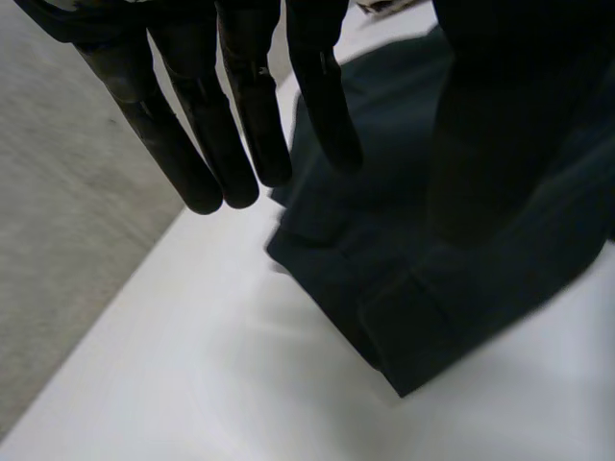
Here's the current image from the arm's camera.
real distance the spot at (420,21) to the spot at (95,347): 56 cm
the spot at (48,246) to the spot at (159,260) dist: 13 cm
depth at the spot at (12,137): 44 cm
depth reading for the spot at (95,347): 44 cm
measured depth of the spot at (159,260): 50 cm
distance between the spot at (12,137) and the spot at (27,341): 24 cm
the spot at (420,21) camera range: 47 cm
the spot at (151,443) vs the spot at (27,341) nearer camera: the spot at (151,443)
